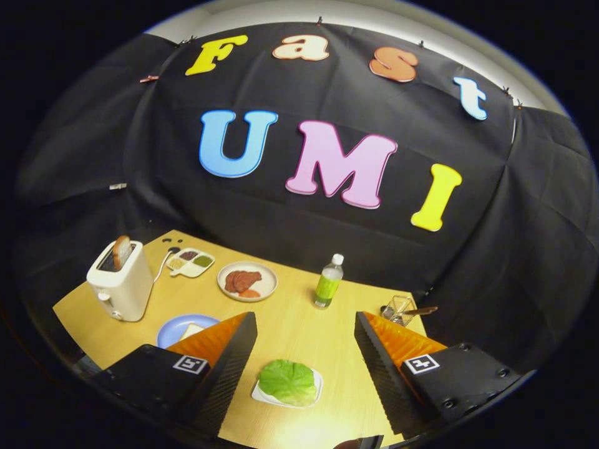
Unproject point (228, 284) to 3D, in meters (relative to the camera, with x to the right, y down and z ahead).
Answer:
(-0.236, 0.220, 0.614)

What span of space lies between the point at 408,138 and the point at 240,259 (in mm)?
845

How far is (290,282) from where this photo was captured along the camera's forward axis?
0.712m

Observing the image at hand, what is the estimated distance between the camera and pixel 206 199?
32.76 inches

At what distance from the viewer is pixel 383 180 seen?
2.231 ft

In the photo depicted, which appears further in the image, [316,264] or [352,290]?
[316,264]

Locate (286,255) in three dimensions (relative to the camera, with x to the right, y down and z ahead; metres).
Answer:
(-0.058, 0.149, 0.855)

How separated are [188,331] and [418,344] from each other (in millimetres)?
503

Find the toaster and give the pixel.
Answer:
(120, 284)

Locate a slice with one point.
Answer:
(123,251)

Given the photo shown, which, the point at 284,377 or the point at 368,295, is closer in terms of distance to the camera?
the point at 284,377

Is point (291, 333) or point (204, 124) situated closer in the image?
point (291, 333)

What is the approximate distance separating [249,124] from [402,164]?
1.955ft

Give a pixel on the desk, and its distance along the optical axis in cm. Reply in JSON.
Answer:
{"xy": [293, 318], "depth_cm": 53.9}

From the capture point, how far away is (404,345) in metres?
0.082

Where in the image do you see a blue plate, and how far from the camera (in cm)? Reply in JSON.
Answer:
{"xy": [171, 330], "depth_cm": 36.8}

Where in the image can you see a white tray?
[316,388]

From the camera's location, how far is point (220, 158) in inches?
29.53

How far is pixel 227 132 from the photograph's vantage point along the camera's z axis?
705mm

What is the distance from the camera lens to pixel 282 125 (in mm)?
666

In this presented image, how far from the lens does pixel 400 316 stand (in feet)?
1.681

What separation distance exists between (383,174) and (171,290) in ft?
2.803
